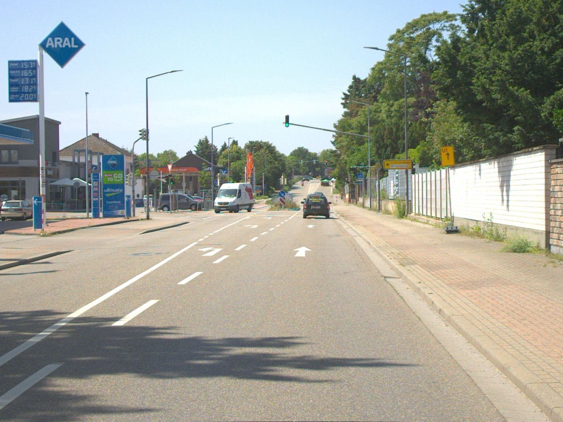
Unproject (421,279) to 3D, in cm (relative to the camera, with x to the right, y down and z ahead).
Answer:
(234, 115, 2025)

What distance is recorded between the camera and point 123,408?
27.7 feet

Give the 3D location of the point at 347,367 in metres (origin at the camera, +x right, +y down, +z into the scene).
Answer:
(0.57, 1.34, 10.39)

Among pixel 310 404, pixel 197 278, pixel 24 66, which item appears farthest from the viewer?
pixel 24 66

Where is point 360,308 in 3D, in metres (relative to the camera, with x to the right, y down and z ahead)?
(1.05, 1.29, 16.02)

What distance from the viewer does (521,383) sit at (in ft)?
31.0

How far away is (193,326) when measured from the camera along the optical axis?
1351cm

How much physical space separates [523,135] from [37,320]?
17883 millimetres

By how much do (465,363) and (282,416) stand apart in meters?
3.19

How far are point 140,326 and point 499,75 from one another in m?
17.5

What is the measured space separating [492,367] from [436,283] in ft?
28.3

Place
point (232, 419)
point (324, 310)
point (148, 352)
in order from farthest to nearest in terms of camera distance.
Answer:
point (324, 310), point (148, 352), point (232, 419)

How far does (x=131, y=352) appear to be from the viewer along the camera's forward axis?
1139 centimetres

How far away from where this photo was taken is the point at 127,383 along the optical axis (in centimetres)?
949

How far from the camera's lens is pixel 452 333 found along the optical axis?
43.8 ft

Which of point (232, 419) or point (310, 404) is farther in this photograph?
point (310, 404)

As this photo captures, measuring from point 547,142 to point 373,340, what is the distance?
1770cm

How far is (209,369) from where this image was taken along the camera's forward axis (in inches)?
402

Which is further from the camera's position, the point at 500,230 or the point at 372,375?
the point at 500,230

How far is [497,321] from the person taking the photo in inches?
539

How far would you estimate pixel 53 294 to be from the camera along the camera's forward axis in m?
18.5

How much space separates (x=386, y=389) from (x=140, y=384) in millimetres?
1935

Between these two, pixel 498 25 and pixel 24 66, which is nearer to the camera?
pixel 498 25
